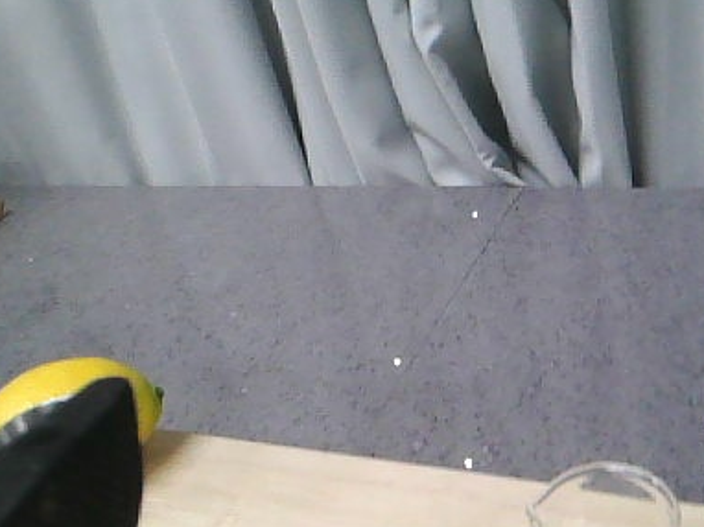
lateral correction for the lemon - left by 18.6 centimeters
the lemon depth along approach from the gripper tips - 28.6 centimeters
